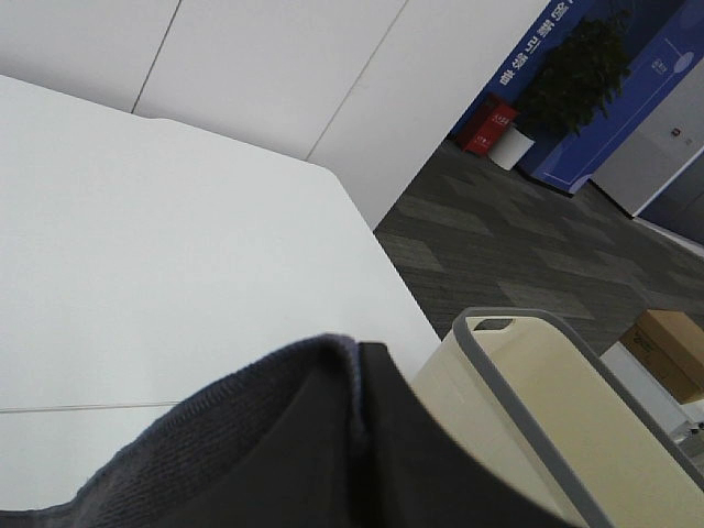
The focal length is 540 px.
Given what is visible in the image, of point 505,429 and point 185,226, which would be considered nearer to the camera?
point 505,429

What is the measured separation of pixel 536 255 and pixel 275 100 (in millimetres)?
3095

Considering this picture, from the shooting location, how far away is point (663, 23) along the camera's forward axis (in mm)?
4677

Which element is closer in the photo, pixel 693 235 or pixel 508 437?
pixel 508 437

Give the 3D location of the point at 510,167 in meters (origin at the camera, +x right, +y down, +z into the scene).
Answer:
(1.552, -0.693, 5.253)

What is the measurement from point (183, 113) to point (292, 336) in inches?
21.59

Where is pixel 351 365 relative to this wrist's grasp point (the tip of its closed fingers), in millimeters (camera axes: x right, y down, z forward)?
(0, -8, -18)

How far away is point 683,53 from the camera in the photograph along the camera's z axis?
4.988m

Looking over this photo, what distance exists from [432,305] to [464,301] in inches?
10.71

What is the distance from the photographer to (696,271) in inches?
240.95

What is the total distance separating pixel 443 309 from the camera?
250.9cm

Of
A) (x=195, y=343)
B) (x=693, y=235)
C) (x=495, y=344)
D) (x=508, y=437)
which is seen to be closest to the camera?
(x=508, y=437)

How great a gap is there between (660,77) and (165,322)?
5.651m

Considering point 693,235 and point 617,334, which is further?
point 693,235

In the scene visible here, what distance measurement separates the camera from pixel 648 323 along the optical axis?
5.982ft

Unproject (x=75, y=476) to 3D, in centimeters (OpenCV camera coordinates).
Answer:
(-22.5, 19.4, 44.8)

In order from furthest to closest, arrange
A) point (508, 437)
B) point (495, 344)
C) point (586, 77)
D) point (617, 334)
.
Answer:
point (586, 77) → point (617, 334) → point (495, 344) → point (508, 437)

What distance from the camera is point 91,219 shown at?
2.259 ft

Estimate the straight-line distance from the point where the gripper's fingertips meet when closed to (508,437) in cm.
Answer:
43.9

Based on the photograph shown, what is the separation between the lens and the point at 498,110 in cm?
483.3

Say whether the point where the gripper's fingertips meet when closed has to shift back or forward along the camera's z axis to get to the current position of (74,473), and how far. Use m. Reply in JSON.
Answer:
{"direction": "forward", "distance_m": 0.329}

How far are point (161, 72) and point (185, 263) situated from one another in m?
0.433

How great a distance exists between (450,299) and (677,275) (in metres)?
4.112

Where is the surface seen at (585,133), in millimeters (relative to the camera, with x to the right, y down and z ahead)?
(2252, -1013, 5228)

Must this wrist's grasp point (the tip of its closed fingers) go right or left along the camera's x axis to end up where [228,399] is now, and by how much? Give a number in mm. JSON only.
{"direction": "left", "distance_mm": 28}

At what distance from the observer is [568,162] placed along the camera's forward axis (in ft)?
17.785

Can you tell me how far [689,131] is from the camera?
6.081 meters
